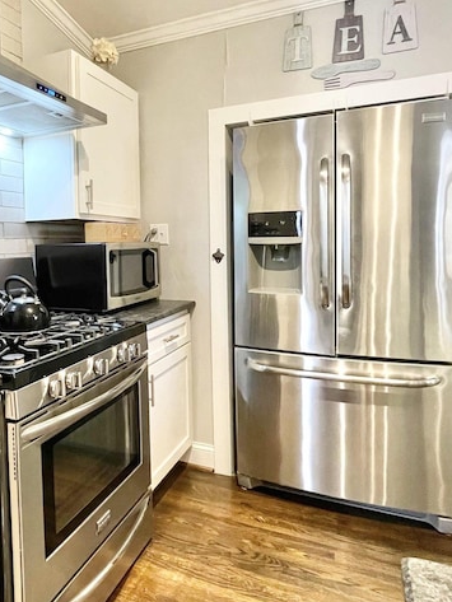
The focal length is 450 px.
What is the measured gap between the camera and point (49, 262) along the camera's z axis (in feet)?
7.06

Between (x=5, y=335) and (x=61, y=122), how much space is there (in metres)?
0.98

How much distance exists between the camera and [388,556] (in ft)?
6.96

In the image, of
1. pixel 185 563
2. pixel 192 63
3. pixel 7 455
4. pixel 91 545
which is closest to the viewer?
pixel 7 455

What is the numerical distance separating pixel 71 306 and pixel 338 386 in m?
1.33

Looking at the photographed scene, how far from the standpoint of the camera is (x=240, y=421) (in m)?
2.55

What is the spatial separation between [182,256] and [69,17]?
4.97 feet

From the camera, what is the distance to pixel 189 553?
79.9 inches

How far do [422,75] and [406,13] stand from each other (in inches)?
12.4

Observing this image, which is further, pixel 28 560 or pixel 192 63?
pixel 192 63

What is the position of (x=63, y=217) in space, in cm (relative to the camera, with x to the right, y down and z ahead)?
(-81, -42, 209)

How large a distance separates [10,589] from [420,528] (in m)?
1.84

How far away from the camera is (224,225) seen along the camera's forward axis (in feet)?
8.33

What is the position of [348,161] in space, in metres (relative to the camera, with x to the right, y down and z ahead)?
(0.55, -0.66, 2.15)

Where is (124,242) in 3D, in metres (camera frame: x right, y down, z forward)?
(-0.54, -0.31, 2.27)

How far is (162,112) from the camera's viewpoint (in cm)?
259

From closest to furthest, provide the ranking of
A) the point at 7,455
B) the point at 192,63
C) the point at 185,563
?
the point at 7,455 → the point at 185,563 → the point at 192,63

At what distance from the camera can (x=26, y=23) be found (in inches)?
78.6

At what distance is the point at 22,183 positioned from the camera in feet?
6.95

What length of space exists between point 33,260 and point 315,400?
5.12 feet

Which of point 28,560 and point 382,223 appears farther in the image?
point 382,223

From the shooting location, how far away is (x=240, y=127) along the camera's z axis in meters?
2.49

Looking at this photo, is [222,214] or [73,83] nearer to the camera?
[73,83]
